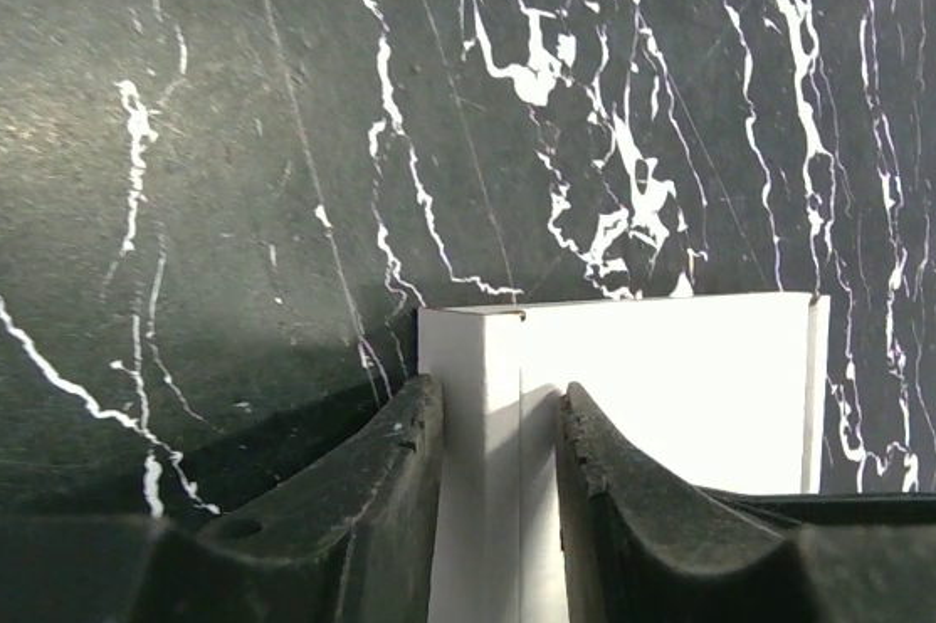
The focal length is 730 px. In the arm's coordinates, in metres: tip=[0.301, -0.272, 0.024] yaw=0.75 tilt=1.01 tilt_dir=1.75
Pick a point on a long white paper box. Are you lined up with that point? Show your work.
Long white paper box: at (699, 368)
Spot straight below the gripper: (494, 395)
Offset right in the image ~ 0.058 m
Offset up in the image ~ 0.001 m
Image right, in the arm's axes = (cos(yaw), sin(yaw)) = (cos(0.75), sin(0.75)) = (0.732, 0.682)
Image up, in the arm's axes = (-sin(yaw), cos(yaw)) = (-0.682, 0.732)
Move = offset right * image right + offset up * image up = 0.058 * (0.732, 0.682) + 0.001 * (-0.682, 0.732) = (0.042, 0.040) m
Target = tip + move = (0.301, -0.272) + (0.042, 0.040) = (0.343, -0.232) m
Distance to move = sqrt(0.042**2 + 0.040**2) = 0.058 m
Lined up (within 0.02 m)? 0.058 >= 0.02, so no
